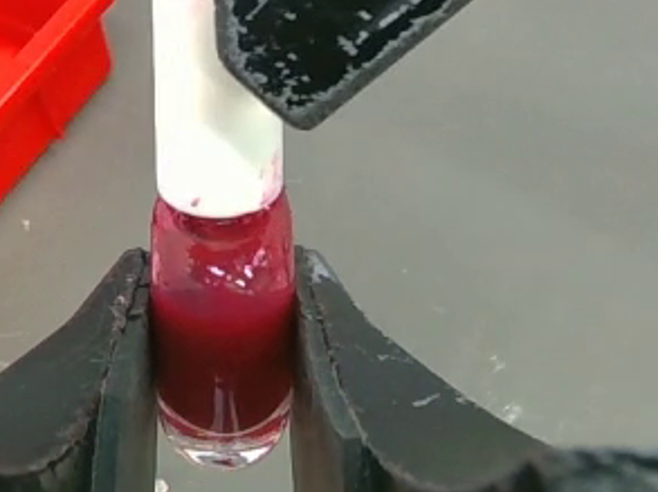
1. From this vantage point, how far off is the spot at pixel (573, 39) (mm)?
Looks like 488 mm.
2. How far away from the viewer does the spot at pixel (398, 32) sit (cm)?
The spot at pixel (398, 32) sits about 7.8 cm away.
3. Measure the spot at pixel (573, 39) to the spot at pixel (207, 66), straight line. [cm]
I'd say 43.1 cm.
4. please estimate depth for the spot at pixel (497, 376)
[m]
Looks like 0.404 m.
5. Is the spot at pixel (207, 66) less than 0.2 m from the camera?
yes
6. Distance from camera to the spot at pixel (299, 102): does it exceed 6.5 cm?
yes
